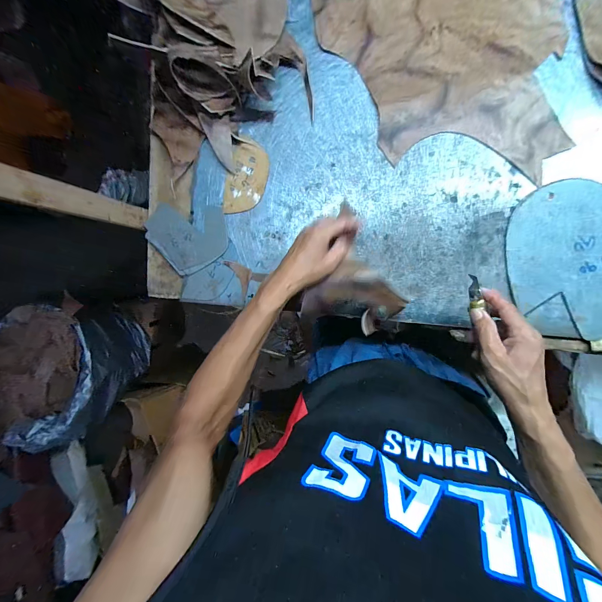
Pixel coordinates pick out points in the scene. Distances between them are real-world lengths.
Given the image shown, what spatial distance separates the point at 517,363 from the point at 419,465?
0.17 metres

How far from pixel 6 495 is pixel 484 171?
5.480 feet

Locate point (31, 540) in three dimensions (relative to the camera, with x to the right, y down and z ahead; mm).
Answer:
(-1024, 907, 1066)

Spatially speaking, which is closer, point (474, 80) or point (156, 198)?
point (474, 80)

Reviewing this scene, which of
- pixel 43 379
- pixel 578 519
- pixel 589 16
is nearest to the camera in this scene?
pixel 578 519

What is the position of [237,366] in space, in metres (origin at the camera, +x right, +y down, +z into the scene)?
(-0.082, 0.085, 0.362)

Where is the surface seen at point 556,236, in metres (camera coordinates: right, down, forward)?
(0.377, -0.096, 0.414)

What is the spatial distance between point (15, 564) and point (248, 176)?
1617mm

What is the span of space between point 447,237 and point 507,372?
0.22 metres

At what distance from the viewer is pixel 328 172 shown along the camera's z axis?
1.526 ft

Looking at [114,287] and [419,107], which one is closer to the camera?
[419,107]

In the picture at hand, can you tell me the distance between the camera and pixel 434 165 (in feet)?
1.44

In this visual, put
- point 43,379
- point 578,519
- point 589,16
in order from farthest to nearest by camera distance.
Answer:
point 43,379, point 589,16, point 578,519

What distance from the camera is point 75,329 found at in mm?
898

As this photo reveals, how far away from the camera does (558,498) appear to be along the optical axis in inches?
11.49

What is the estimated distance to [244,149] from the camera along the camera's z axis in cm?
47.7

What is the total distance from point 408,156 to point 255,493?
48.9cm

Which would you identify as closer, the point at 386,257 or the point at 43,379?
the point at 386,257

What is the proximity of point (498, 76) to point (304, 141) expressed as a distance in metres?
0.30

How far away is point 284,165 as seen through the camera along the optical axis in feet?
1.56

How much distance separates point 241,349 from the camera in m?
0.36

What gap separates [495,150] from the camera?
1.388 ft

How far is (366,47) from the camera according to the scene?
442 mm
